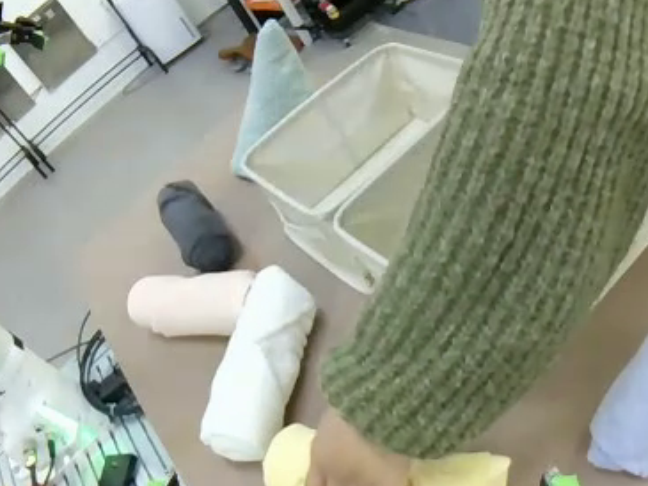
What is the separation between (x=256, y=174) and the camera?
0.804 meters

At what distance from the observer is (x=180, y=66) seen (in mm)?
4080

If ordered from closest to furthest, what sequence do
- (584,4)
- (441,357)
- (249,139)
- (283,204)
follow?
(584,4) → (441,357) → (283,204) → (249,139)

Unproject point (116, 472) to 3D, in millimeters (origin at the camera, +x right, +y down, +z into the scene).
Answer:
(-335, 359, 947)

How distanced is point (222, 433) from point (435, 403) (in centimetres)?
32.5

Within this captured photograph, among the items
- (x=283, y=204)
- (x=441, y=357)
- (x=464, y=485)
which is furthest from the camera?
(x=283, y=204)

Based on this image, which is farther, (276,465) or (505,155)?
(276,465)

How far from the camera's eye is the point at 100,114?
4216 millimetres

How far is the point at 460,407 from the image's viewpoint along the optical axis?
37.9 centimetres

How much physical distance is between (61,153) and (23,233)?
30.19 inches

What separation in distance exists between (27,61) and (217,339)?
3817mm

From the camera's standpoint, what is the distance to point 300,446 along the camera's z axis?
57.6cm

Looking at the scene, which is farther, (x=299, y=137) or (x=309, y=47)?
(x=309, y=47)

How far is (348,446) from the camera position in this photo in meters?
0.463

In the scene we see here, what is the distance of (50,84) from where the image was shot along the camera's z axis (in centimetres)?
405.3

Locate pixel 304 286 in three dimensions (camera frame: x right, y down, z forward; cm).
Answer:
(-2.5, 5.6, 83.3)

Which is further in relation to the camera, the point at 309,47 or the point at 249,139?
the point at 309,47

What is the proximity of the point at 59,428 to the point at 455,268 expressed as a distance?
2.984 ft

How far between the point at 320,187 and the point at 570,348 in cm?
44.5

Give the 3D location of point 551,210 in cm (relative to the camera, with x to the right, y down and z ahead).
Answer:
(12.1, -1.9, 33.0)

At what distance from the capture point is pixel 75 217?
3.373 metres

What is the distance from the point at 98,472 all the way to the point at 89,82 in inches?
147.53

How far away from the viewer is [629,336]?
0.578 meters
